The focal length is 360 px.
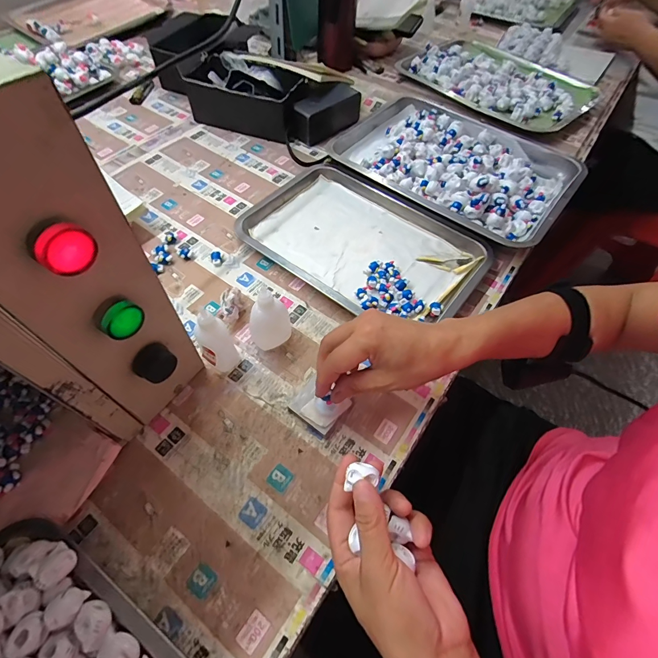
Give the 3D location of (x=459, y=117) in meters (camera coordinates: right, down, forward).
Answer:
(0.224, -0.362, 0.613)

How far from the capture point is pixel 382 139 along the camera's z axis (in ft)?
2.056

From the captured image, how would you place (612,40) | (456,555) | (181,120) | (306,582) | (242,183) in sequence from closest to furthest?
(306,582) → (456,555) → (242,183) → (181,120) → (612,40)

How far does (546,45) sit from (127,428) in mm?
1004

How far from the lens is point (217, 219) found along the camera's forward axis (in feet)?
1.712

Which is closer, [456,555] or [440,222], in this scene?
[456,555]

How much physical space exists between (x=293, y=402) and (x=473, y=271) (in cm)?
29.1

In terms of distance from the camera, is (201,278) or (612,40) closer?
(201,278)

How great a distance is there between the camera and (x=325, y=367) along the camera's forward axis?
0.320 meters

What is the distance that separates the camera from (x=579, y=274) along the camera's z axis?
1436 millimetres

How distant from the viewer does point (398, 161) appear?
566 millimetres

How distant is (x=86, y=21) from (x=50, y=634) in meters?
1.132

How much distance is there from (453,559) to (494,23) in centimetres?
106.9

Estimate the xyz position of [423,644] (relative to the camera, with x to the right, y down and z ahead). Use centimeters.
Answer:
(5.7, 18.9, 21.5)

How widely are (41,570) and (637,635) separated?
0.368m

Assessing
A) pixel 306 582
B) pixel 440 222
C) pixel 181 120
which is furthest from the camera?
pixel 181 120

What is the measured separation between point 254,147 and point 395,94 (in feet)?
0.995

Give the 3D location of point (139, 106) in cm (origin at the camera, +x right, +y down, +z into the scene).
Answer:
(-35.7, -41.8, 67.3)

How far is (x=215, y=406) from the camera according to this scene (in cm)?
36.7

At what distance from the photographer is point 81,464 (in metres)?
0.316

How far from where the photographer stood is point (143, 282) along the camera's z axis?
261 millimetres

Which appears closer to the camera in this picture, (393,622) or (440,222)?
(393,622)

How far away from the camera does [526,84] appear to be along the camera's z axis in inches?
25.78
